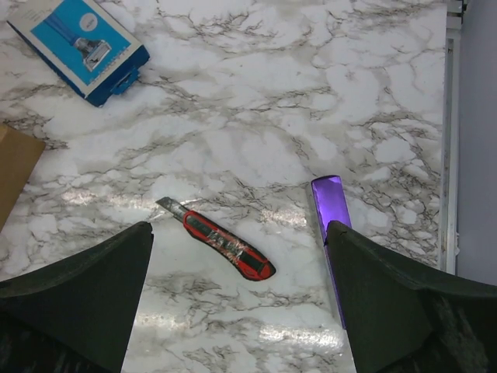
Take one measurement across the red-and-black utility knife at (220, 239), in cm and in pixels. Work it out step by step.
Actual size: about 18.5 cm
Edge pixels: (167, 197), (269, 277)
Size in pixels = sqrt((269 - 167)^2 + (277 - 197)^2) = 130 px
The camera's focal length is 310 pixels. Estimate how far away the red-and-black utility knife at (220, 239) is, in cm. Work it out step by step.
Distance = focal length * actual size / size in pixels = 310 * 18.5 / 130 = 44.1 cm
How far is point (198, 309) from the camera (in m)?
0.422
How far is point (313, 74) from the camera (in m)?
0.470
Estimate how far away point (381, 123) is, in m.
0.456
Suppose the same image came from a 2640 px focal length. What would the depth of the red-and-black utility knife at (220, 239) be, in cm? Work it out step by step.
Distance = focal length * actual size / size in pixels = 2640 * 18.5 / 130 = 375.7 cm
